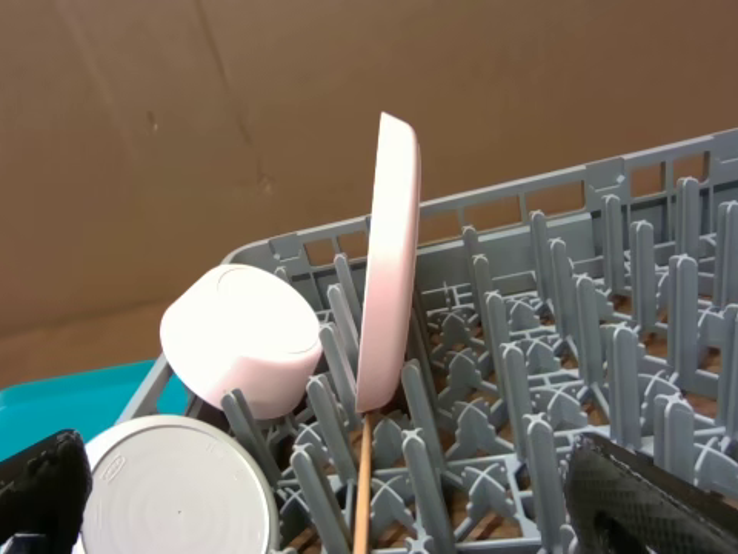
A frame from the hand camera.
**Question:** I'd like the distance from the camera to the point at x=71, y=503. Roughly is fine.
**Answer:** 85 mm

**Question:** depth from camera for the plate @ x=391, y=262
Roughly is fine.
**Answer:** 236 mm

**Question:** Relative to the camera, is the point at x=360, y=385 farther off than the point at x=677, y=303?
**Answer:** no

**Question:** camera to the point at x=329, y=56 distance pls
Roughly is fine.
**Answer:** 533 mm

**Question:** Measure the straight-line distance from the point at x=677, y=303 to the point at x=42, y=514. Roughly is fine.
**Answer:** 328 mm

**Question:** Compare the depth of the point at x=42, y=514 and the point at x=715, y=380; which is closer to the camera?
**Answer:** the point at x=42, y=514

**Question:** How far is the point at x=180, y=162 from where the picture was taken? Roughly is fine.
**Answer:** 594 mm

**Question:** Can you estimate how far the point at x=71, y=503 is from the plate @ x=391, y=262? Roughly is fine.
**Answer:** 170 mm

